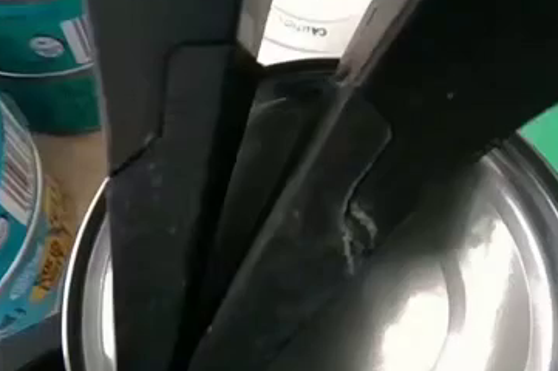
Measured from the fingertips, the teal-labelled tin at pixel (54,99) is 0.11 m away.
